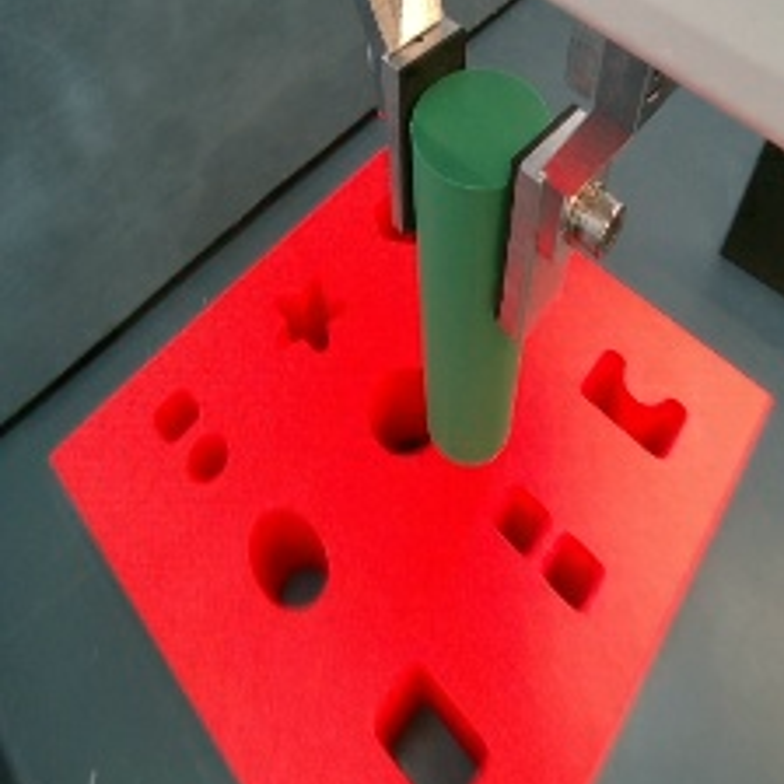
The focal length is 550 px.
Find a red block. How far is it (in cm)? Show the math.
Location: (526, 596)
Opposite edges: (131, 383), (657, 654)
Apparent size = sqrt((657 - 131)^2 + (654 - 383)^2) = 592 px
Actual size ≈ 24.1 cm
Depth = focal length * actual size / apparent size = 550 * 24.1 / 592 = 22.4 cm
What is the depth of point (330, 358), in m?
0.259
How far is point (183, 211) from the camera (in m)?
0.346
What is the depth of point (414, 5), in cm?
12.9
